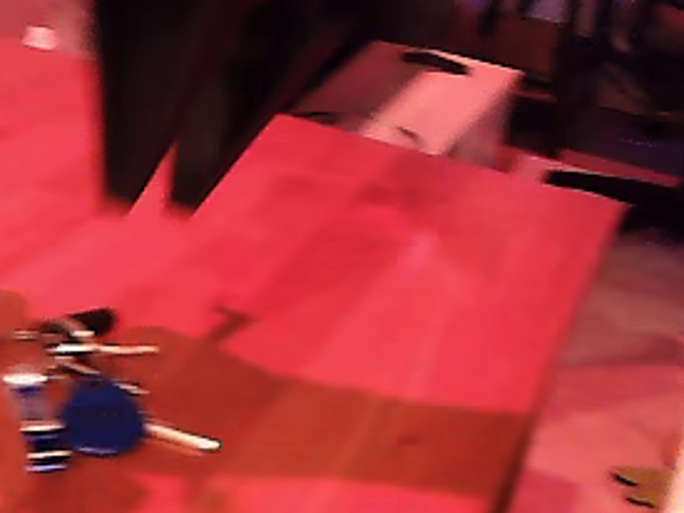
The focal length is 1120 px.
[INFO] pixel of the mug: not visible
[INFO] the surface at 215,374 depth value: 0.45 m
